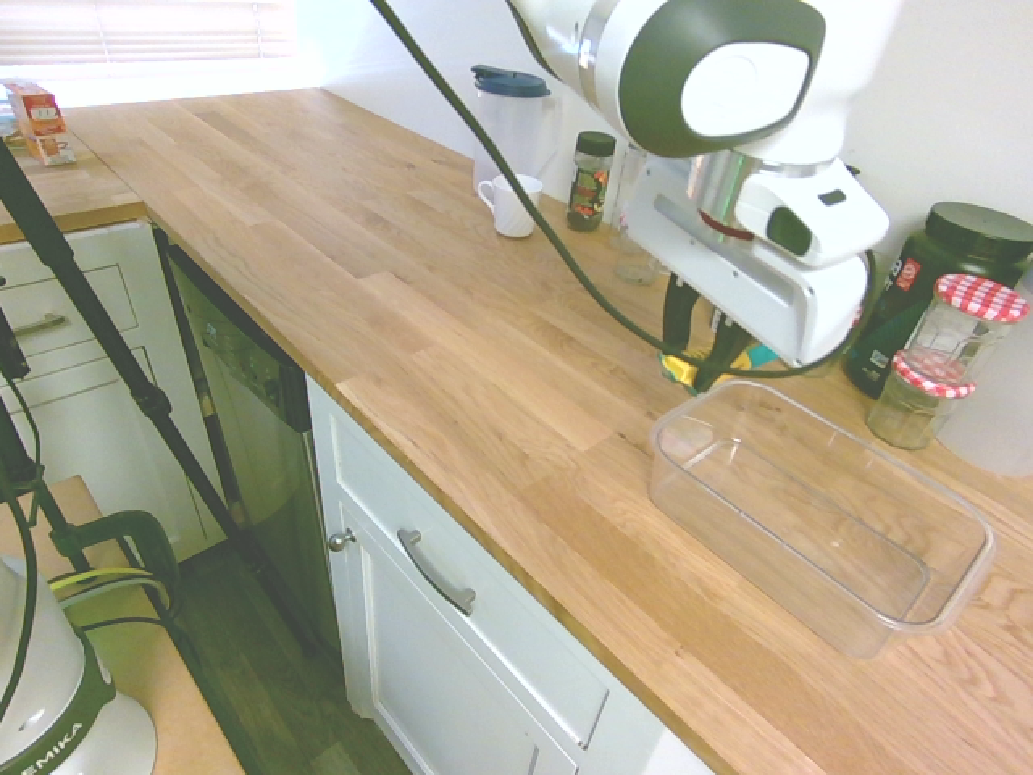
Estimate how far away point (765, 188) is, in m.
0.391
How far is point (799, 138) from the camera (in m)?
0.376
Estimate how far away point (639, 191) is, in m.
0.516
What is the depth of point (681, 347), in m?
0.568
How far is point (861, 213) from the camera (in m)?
0.390
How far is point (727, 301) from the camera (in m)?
0.476
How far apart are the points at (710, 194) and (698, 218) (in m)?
0.056
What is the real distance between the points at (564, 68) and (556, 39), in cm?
1.6
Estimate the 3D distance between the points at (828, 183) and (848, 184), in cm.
1.6
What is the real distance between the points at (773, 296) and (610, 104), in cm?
18.1
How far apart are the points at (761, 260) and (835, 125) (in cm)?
9.4
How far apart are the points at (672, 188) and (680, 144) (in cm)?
15.3
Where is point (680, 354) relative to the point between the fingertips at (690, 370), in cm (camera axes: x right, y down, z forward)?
-0.7, -1.5, 0.8
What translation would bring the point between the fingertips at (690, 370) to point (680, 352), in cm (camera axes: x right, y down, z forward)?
-0.7, -1.6, 0.6
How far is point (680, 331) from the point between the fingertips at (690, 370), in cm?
4.0
